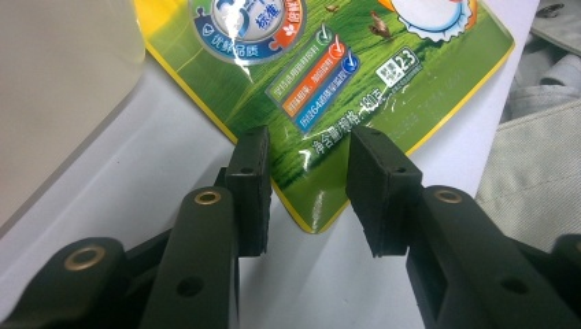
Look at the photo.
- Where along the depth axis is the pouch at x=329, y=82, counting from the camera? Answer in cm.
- 10.1 cm
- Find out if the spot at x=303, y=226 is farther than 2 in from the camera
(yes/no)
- Yes
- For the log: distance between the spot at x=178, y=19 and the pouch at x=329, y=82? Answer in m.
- 0.057 m
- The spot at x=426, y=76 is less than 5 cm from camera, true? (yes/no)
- No
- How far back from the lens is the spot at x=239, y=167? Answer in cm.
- 7.2 cm
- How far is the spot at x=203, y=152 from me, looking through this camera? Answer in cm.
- 10.4 cm
